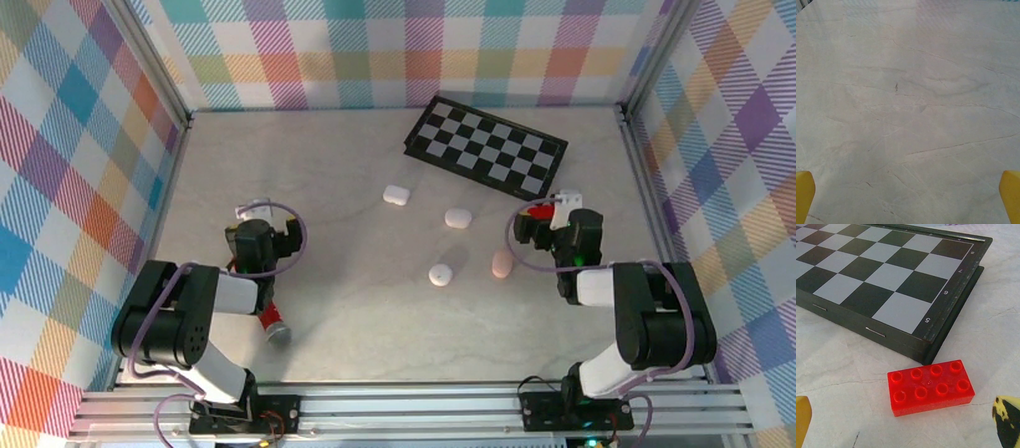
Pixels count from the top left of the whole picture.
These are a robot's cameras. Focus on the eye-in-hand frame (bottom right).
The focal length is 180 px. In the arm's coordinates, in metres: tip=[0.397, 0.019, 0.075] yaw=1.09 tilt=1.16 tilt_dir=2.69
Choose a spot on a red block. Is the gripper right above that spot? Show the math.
Red block: at (931, 387)
Going straight down, the gripper lands at: (907, 434)
Error right in the picture ≈ 0.020 m
Error up in the picture ≈ 0.029 m
Picture right, in the arm's axes = (cos(yaw), sin(yaw)) = (cos(1.09), sin(1.09)) = (0.462, 0.887)
Picture up, in the arm's axes = (-sin(yaw), cos(yaw)) = (-0.887, 0.462)
Move = error right × picture right + error up × picture up = 0.020 × (0.462, 0.887) + 0.029 × (-0.887, 0.462) = (-0.016, 0.031) m
Goal = tip + move = (0.397, 0.019) + (-0.016, 0.031) = (0.381, 0.050) m
Length of the move = √((-0.016)² + 0.031²) = 0.035 m
Lined up (within 0.02 m)? 0.035 ≥ 0.02, so no
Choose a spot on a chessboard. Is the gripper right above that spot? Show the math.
Chessboard: at (868, 275)
Going straight down, the gripper lands at: (907, 434)
Error right in the picture ≈ -0.037 m
Error up in the picture ≈ 0.152 m
Picture right, in the arm's axes = (cos(yaw), sin(yaw)) = (cos(1.09), sin(1.09)) = (0.462, 0.887)
Picture up, in the arm's axes = (-sin(yaw), cos(yaw)) = (-0.887, 0.462)
Move = error right × picture right + error up × picture up = -0.037 × (0.462, 0.887) + 0.152 × (-0.887, 0.462) = (-0.152, 0.037) m
Goal = tip + move = (0.397, 0.019) + (-0.152, 0.037) = (0.245, 0.056) m
Length of the move = √((-0.152)² + 0.037²) = 0.156 m
Lined up (within 0.02 m)? 0.156 ≥ 0.02, so no
